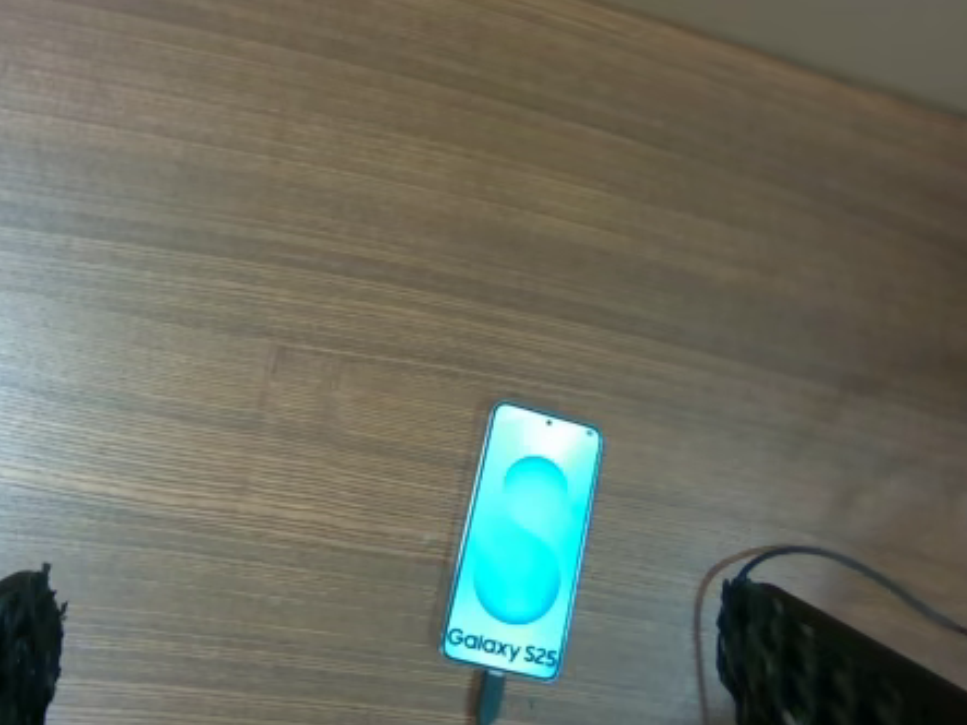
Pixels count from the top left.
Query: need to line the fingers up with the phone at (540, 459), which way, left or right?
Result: right
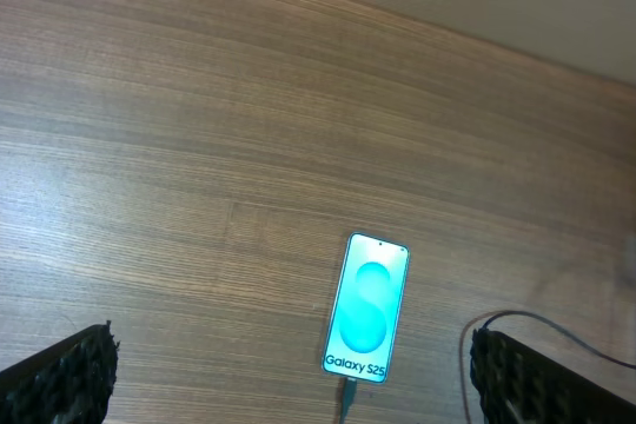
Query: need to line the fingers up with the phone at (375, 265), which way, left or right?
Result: right
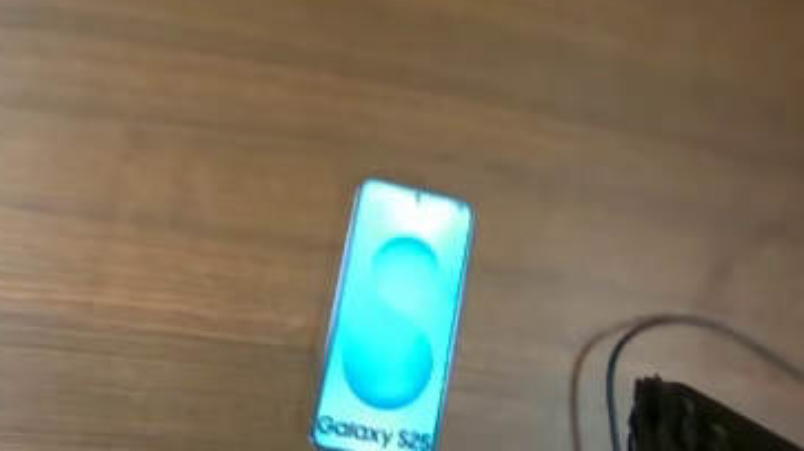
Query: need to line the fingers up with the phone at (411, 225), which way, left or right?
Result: right
